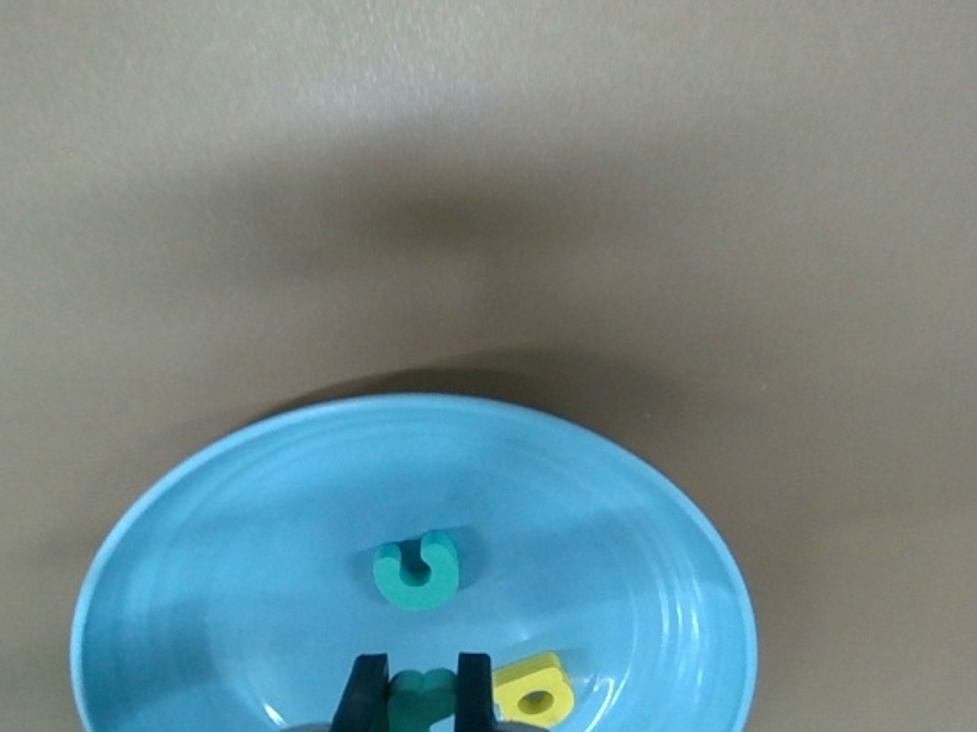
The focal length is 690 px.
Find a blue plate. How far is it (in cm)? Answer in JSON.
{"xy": [231, 603], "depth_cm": 20.7}
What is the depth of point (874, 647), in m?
0.23
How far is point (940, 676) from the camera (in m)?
0.24
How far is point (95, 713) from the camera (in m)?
0.20
